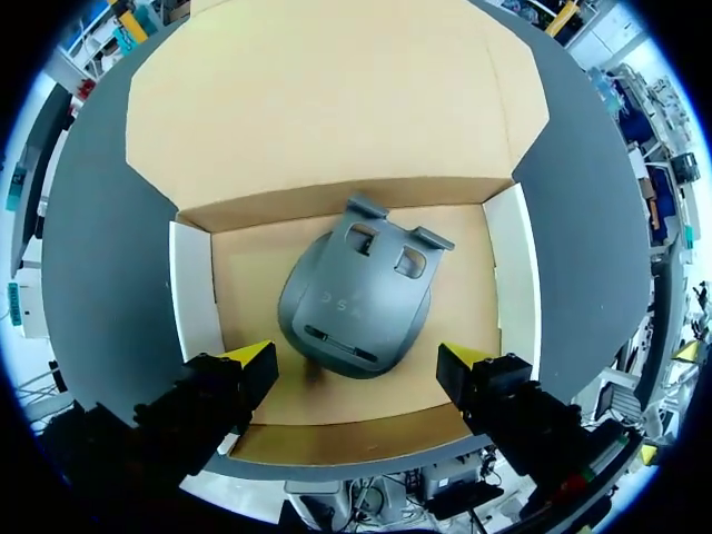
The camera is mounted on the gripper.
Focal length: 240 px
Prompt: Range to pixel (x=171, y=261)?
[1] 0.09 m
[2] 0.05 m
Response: [1]

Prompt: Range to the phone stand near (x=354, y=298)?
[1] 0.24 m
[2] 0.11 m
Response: [2]

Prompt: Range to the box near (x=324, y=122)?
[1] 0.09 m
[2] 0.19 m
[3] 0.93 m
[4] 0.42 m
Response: [1]

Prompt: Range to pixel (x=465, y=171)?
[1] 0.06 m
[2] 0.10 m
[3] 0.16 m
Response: [2]

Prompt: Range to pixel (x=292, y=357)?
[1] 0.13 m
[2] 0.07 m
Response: [1]

